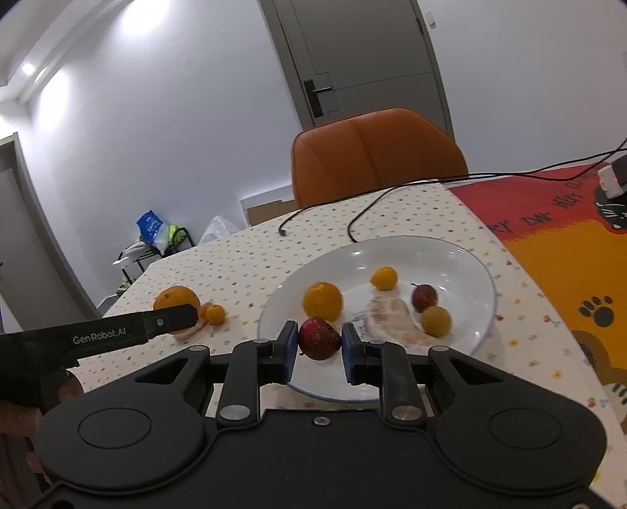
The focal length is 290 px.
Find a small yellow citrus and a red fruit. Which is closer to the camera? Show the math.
Small yellow citrus: pixel (384, 280), depth ≈ 28.8 cm
Red fruit: pixel (318, 340), depth ≈ 12.7 cm
Comparison: 12.7 < 28.8
Answer: red fruit
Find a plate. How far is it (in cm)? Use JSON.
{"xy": [462, 281], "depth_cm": 24.1}
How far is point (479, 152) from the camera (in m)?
1.292
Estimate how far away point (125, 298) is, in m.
0.509
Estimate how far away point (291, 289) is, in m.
0.299
